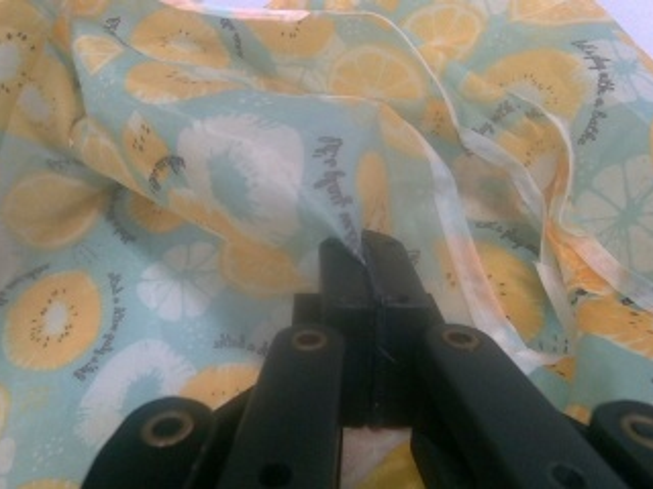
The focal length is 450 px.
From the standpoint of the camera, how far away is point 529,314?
157 mm

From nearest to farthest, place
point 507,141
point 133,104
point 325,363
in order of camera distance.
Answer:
point 325,363 → point 133,104 → point 507,141

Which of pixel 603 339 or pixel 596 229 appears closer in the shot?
pixel 603 339

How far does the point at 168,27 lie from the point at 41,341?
0.135 meters

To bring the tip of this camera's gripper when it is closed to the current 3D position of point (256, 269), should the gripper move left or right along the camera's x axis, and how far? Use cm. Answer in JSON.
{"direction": "left", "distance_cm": 3.3}

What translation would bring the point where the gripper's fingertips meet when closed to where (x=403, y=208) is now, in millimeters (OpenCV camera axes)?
(20, -19, 40)

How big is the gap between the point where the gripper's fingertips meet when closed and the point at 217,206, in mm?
45

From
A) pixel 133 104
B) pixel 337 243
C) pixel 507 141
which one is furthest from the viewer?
pixel 507 141

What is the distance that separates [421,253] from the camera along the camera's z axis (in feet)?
0.485

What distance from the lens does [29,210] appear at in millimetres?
180

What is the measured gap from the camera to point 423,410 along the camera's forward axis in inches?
2.99

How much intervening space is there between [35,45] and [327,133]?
5.01 inches

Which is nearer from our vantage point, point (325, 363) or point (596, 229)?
point (325, 363)

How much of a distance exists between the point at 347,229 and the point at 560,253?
3.74 inches

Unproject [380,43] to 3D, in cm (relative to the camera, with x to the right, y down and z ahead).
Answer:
(2.3, -8.5, 18.6)

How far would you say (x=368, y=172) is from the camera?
0.418 feet

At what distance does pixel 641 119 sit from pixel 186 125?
16.0cm

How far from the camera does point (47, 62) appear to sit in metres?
0.169

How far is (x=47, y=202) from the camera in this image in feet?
0.601

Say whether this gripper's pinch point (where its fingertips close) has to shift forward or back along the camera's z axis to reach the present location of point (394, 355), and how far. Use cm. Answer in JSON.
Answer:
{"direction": "back", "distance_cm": 3.4}

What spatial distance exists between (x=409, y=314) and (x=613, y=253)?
0.115 m

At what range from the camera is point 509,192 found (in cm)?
17.9

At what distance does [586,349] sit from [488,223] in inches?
2.81

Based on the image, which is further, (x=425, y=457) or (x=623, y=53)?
(x=623, y=53)

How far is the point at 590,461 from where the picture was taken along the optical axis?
49 millimetres

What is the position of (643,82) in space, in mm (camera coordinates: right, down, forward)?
(122, -63, 172)

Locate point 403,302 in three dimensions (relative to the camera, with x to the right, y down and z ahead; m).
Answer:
(0.014, 0.010, 0.080)
